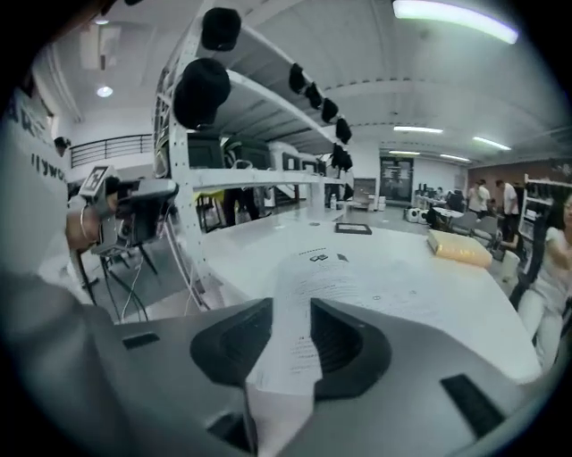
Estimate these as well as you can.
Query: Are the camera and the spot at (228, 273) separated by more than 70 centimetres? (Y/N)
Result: N
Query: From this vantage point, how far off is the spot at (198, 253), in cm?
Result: 37.7
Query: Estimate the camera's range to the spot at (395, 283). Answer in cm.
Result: 22.5
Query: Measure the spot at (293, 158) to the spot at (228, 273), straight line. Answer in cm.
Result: 95.7
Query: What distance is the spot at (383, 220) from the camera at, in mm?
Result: 3311
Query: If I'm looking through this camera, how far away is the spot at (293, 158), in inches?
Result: 38.1
